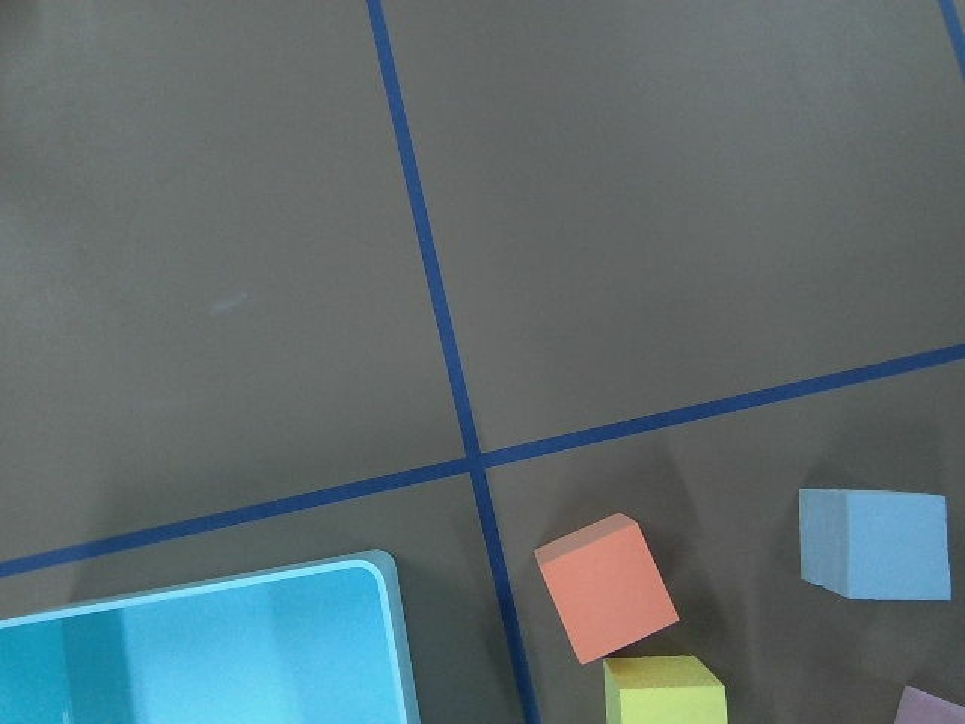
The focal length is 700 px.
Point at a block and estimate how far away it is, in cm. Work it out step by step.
Position in the image: (600, 573)
Opposite edges: (581, 530), (629, 641)
Size in the image = √((629 − 581)² + (641 − 530)²) = 121 px
Actual size ≈ 6.9 cm
Distance = focal length × actual size ÷ size in the image = 700 × 6.9 ÷ 121 = 39.9 cm
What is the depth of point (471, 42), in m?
0.497
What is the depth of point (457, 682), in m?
0.454
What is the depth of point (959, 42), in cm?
49.5
